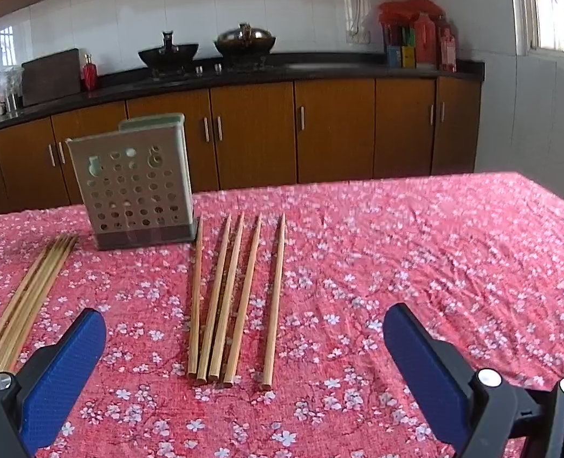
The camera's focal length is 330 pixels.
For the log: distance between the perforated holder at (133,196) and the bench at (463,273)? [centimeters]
Around 37.5 cm.
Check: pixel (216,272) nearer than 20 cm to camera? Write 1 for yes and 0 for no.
0
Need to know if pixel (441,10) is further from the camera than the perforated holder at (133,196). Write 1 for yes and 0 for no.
1
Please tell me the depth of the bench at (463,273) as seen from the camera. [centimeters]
Around 31.9 cm.
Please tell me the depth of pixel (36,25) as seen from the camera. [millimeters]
Around 1380 mm.
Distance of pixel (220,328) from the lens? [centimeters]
Around 25.9 cm.
